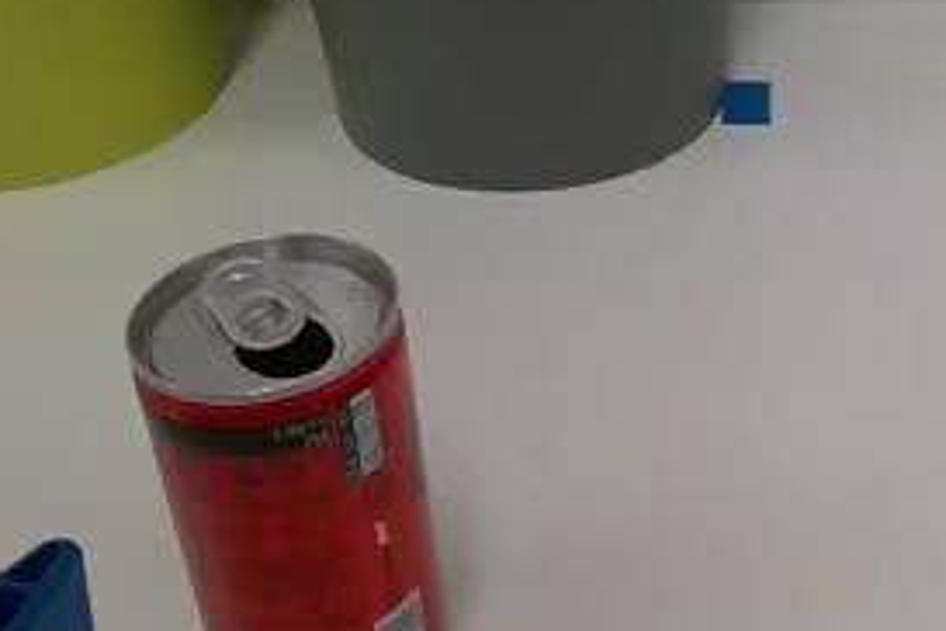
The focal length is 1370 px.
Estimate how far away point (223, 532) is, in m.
0.26
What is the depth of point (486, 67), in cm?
47.1
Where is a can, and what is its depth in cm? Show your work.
Position in the image: (282, 421)
Endpoints: (174, 518), (423, 473)
Apparent span = √((423 − 174)² + (518 − 473)²) = 253 px
Actual span ≈ 4.9 cm
Distance from the camera = focal length × actual span / apparent span = 1370 × 4.9 / 253 = 26.5 cm
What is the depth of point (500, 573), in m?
0.34
